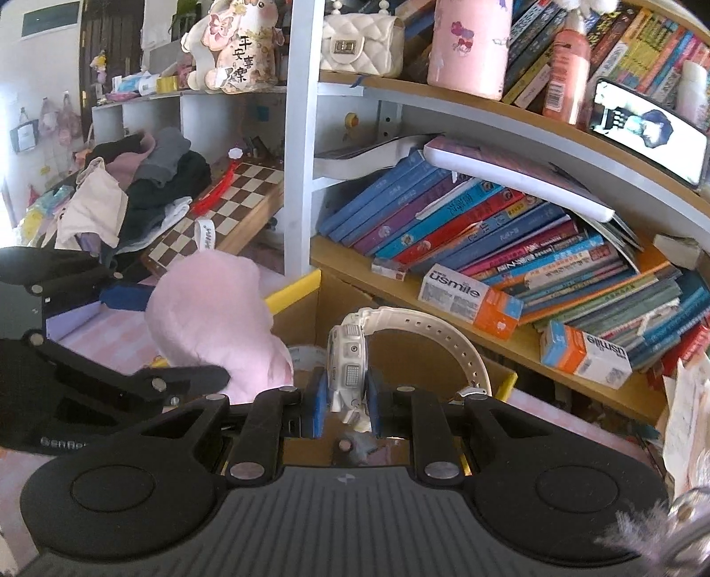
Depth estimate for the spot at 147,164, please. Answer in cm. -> 51.3cm.
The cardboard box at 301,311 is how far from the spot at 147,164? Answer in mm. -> 442mm.
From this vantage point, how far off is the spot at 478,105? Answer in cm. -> 29.2cm.
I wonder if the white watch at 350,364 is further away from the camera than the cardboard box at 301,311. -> Nope.
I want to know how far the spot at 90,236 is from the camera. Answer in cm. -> 44.4cm.
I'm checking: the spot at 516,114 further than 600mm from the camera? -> Nope.
